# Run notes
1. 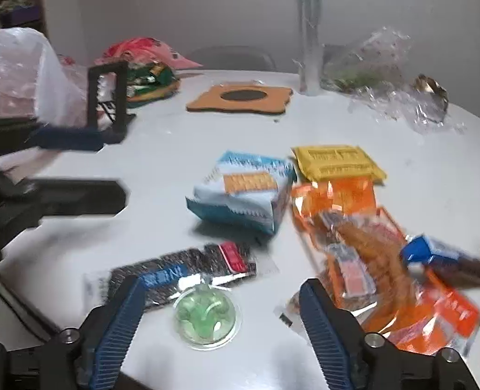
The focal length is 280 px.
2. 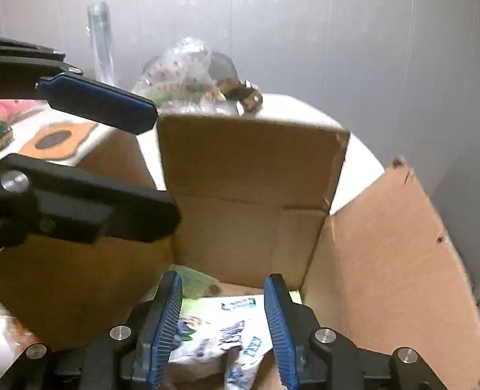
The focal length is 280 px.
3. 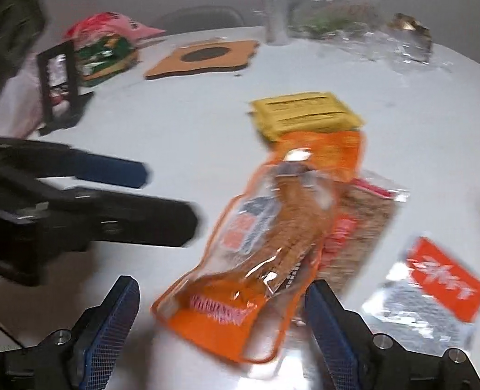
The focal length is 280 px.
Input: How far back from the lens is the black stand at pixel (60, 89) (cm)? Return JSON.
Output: {"estimate_cm": 36.7}
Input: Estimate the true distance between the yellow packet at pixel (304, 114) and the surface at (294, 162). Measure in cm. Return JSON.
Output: {"estimate_cm": 8.4}
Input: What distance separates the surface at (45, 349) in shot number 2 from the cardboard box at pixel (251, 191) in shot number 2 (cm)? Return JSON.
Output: {"estimate_cm": 17.4}
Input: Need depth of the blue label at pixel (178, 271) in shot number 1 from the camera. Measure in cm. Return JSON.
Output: {"estimate_cm": 19.3}
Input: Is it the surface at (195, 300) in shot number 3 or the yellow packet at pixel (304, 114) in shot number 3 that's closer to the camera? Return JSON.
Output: {"estimate": "surface at (195, 300) in shot number 3"}
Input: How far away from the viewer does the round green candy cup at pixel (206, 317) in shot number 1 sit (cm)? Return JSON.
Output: {"estimate_cm": 16.5}
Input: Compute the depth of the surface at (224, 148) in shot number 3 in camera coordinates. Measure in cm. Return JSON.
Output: {"estimate_cm": 25.5}
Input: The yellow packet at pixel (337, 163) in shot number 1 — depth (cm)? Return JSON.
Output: {"estimate_cm": 29.7}
